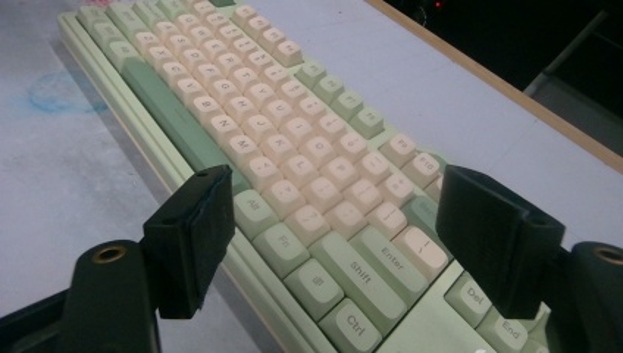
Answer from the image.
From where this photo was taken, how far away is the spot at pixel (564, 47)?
127.9 cm
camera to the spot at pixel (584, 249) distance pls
6.4 cm
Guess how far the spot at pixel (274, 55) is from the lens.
24.3 cm
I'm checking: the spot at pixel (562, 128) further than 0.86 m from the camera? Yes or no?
No
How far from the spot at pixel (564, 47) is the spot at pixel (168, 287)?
169.6 cm
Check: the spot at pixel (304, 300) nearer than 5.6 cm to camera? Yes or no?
No
